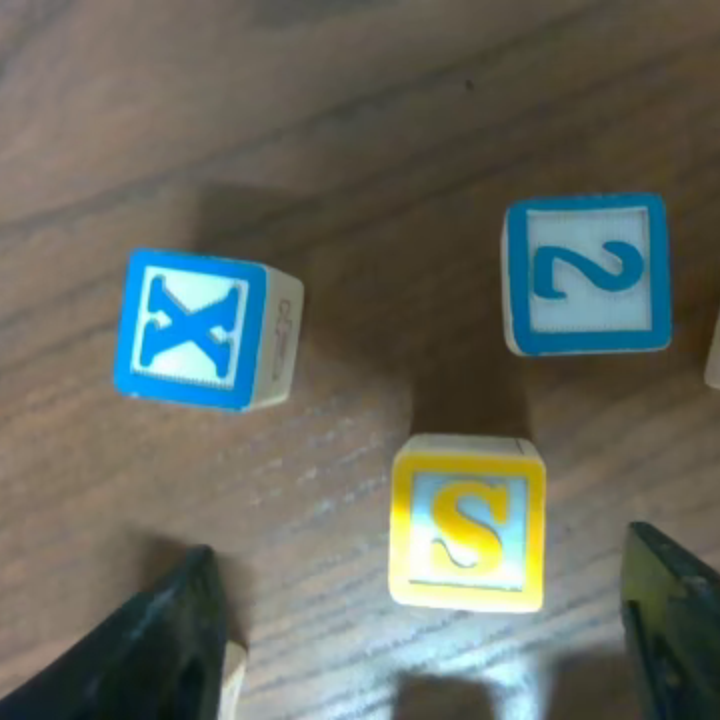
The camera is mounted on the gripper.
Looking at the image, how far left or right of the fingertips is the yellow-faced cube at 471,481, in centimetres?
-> right by 1.3 cm
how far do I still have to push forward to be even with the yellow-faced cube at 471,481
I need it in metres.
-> 0.032 m
